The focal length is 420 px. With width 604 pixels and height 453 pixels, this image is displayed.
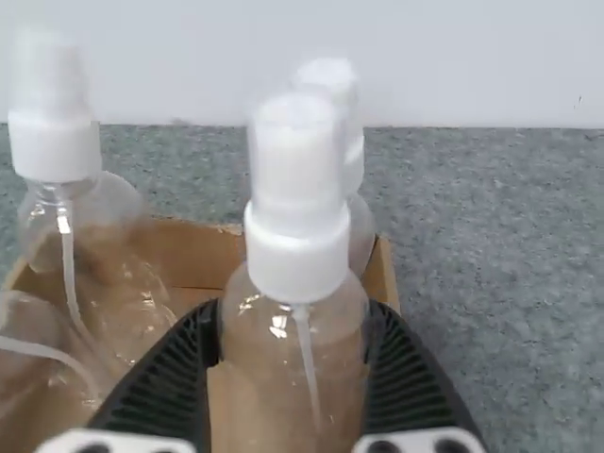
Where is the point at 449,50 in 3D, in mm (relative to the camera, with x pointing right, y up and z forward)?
(104, 132, 319)

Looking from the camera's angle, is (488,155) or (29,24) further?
(488,155)

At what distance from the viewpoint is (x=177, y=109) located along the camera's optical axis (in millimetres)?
327

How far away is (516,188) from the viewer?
1.007ft

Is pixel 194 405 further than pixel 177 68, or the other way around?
pixel 177 68

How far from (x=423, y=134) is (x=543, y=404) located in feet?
0.702

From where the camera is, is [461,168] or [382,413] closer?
[382,413]

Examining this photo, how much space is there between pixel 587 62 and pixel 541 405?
0.871 ft

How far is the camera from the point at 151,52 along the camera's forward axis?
0.969 feet

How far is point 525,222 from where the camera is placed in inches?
11.19

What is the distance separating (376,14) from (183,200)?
18.4cm

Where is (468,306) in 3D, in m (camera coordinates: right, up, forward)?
(0.088, -0.044, 0.237)

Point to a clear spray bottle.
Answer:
[295, 268]

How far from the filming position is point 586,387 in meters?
0.209

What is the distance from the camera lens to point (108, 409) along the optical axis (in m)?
0.081

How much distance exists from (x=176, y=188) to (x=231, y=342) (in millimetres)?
202

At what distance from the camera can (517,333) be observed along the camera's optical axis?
22.8cm

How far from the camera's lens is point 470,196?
29.9 centimetres
